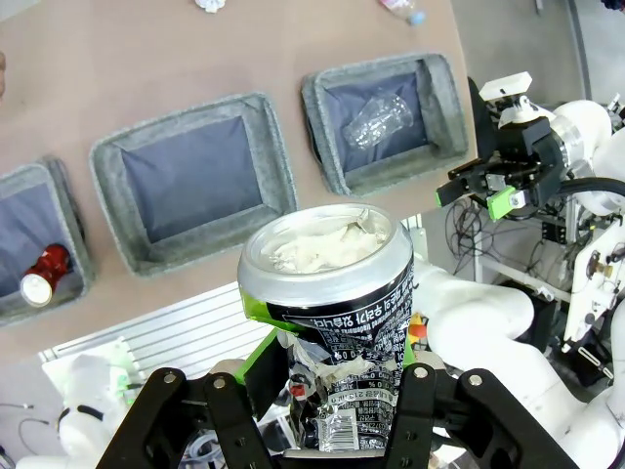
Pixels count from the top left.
Seen from the camera, of pixel (62,431) and the can at (328,282) the further one is pixel (62,431).
Seen from the camera, of pixel (183,89) and pixel (483,294) the further one is pixel (483,294).
Seen from the camera, of pixel (424,302) and pixel (241,135) the further one is pixel (424,302).
